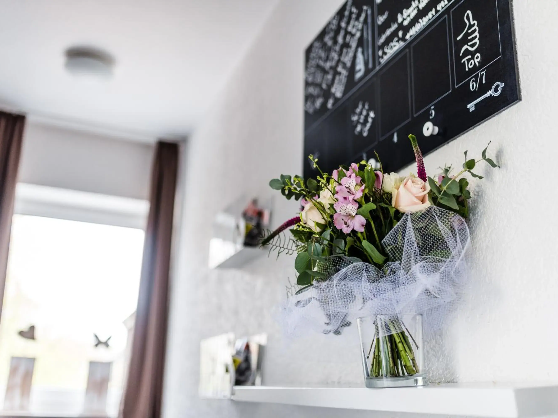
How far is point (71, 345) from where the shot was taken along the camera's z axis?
3142 millimetres

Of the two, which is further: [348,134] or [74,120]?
[74,120]

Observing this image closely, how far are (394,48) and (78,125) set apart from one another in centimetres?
249

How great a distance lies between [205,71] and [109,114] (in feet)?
2.60

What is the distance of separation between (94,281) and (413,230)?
2734 mm

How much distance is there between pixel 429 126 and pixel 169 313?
236cm

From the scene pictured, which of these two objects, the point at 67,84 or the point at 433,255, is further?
the point at 67,84

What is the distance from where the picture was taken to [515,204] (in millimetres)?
912

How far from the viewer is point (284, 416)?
1.58 metres

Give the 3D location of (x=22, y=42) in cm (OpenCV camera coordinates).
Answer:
(-118, -77, 254)

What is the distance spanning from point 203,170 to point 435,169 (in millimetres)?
1994

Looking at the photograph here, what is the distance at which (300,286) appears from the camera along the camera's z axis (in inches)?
50.6

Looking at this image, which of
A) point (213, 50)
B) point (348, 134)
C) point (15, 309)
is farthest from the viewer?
point (15, 309)

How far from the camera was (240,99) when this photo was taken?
252 cm

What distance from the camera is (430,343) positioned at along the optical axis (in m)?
1.06

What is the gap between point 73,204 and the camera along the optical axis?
133 inches

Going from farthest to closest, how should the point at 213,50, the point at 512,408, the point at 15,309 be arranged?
the point at 15,309 > the point at 213,50 > the point at 512,408

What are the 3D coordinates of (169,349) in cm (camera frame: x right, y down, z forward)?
(-60, 77, 303)

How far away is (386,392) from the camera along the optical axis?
84cm

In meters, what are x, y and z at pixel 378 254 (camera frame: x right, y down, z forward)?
(0.17, 0.08, 0.97)

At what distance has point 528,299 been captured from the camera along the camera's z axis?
2.82 ft

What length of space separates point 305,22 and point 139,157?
1888mm

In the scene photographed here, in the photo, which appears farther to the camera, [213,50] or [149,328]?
[149,328]
